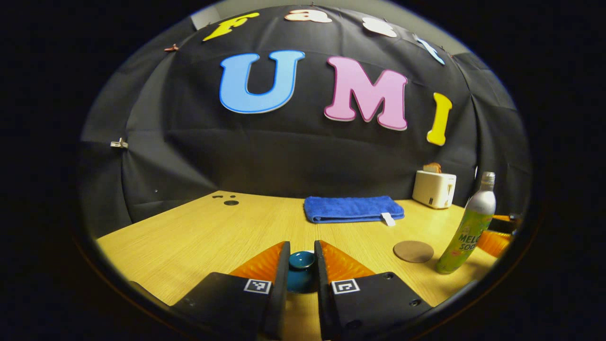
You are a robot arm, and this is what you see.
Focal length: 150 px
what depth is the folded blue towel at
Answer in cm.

About 42.5 cm

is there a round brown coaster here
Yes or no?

Yes

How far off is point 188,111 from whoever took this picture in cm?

About 46.4 cm

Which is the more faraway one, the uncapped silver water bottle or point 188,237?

No uncapped silver water bottle visible

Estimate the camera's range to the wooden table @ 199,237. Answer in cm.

About 23.1 cm

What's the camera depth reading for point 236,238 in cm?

About 26.4 cm

